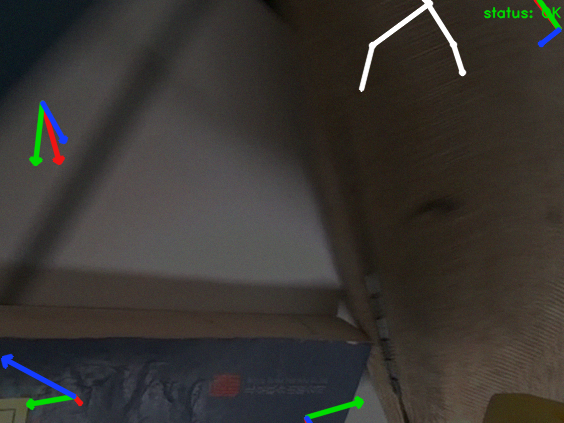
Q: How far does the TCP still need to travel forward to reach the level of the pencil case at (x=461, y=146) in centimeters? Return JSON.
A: {"estimate_cm": 2.2}
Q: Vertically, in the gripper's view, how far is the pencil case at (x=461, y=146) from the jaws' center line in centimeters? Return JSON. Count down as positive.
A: {"down_cm": -4.4}
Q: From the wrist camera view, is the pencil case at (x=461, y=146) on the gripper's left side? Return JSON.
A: {"estimate": false}
